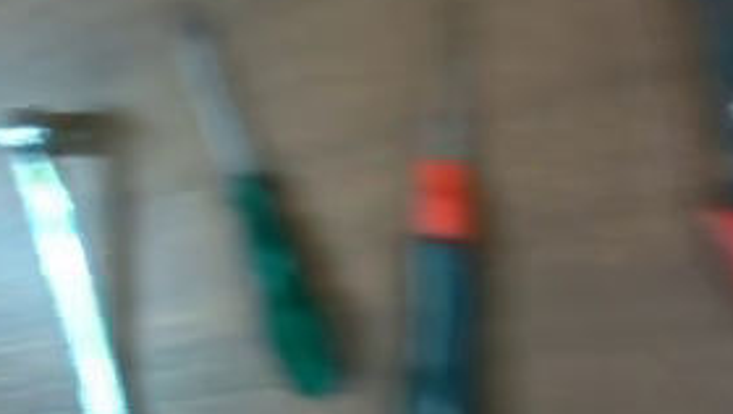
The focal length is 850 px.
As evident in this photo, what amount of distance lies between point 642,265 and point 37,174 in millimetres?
190

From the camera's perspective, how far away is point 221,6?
0.287 meters

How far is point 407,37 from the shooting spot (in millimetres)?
272

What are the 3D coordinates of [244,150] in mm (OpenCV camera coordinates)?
(-41, -19, 284)

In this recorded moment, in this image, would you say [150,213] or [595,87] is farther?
[150,213]

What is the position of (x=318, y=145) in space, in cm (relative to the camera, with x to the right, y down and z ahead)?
(-1.6, -2.0, 27.8)

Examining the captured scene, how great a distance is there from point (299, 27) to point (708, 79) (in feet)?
0.387

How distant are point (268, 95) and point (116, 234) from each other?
7.4 centimetres

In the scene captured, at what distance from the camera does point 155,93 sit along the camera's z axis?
292mm

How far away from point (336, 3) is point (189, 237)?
0.299 ft

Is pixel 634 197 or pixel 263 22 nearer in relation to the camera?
pixel 634 197

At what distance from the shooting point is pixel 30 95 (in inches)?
12.01

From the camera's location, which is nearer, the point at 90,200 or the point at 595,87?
the point at 595,87

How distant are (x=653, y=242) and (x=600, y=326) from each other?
0.089ft

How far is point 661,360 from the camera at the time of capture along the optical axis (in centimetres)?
25.5

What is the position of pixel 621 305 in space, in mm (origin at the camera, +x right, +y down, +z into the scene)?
(70, 28, 257)

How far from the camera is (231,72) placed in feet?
0.937

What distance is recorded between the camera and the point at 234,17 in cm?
28.5

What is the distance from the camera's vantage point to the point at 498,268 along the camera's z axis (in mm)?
265

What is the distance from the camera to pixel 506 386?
0.867 ft

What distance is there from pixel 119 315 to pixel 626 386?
0.165m
